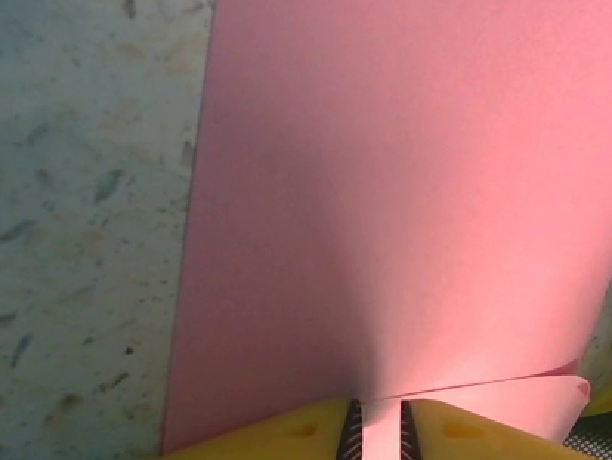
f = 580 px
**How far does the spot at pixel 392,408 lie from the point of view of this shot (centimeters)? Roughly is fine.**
~10 cm.

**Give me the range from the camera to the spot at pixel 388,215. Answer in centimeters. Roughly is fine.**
~8 cm.

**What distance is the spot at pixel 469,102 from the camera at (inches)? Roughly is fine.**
~3 in.

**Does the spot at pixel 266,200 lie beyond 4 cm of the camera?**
Yes.

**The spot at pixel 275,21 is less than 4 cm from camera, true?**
No.

